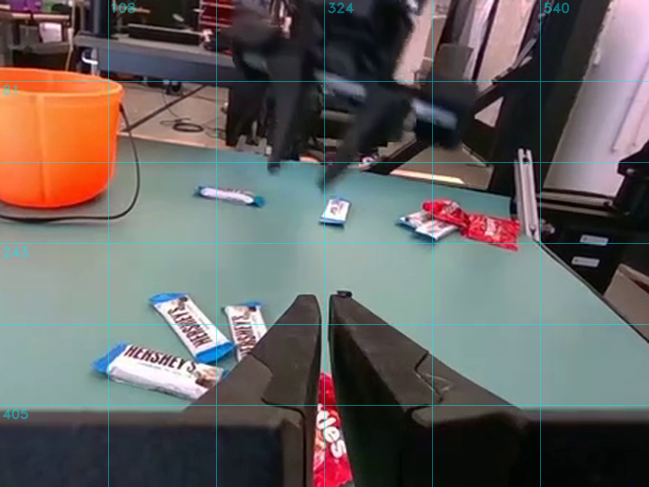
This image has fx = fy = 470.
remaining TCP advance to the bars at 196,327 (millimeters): 214
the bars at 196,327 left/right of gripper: left
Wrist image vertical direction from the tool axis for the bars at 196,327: down
